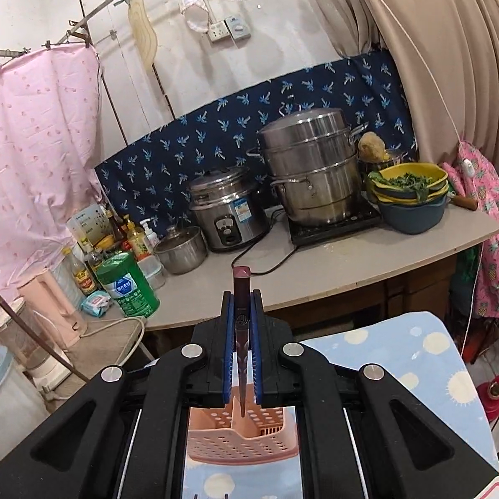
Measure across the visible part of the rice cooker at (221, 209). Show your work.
Real size ≈ 22.0 cm
Endpoints: (196, 217), (257, 200)
Apparent size = √((257 − 196)² + (217 − 200)²) = 63 px
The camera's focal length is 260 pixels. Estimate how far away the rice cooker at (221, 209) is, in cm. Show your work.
Depth = focal length × real size ÷ apparent size = 260 × 22.0 ÷ 63 = 90.8 cm
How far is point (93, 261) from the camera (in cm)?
91.5
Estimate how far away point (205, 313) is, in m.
0.641
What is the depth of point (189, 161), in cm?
106.7
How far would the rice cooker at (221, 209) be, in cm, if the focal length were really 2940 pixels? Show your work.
Depth = focal length × real size ÷ apparent size = 2940 × 22.0 ÷ 63 = 1026.7 cm
